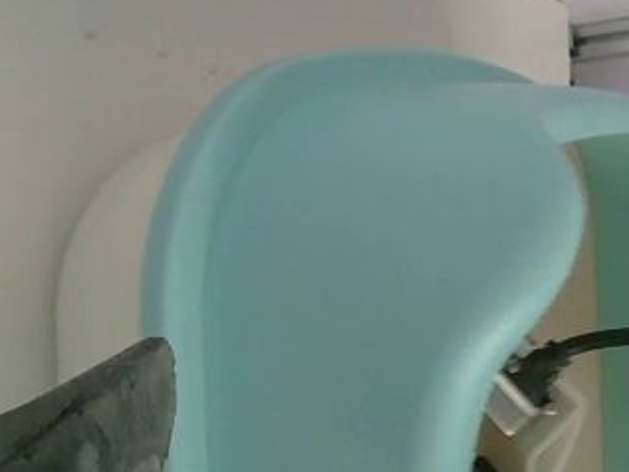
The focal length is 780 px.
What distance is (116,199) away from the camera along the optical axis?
253mm

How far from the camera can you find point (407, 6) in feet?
1.470

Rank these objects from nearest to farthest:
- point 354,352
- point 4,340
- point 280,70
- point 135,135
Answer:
point 354,352 < point 280,70 < point 4,340 < point 135,135

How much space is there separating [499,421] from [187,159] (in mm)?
131

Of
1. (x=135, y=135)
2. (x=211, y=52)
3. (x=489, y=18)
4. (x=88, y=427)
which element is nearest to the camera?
(x=88, y=427)

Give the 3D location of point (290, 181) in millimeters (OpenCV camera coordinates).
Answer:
(-6, -14, 209)

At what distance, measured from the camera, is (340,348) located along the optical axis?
189 mm

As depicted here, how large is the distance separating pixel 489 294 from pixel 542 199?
2.7cm

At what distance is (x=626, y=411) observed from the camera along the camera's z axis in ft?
1.398

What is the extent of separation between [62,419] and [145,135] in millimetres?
212

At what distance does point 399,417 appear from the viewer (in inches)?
7.09

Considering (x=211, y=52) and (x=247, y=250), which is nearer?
(x=247, y=250)

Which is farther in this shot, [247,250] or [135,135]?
[135,135]

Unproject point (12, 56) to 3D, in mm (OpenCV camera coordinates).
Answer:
(-97, -58, 267)

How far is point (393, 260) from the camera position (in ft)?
0.616

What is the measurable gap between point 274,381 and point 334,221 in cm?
4.3

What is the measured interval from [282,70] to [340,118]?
25mm

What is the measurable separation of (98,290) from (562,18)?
1.694 feet

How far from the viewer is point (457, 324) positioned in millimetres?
176

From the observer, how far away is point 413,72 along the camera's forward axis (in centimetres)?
24.9

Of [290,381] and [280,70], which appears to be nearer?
[290,381]

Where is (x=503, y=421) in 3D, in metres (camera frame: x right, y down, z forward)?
(0.063, 0.062, 0.249)

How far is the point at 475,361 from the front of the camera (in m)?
0.176
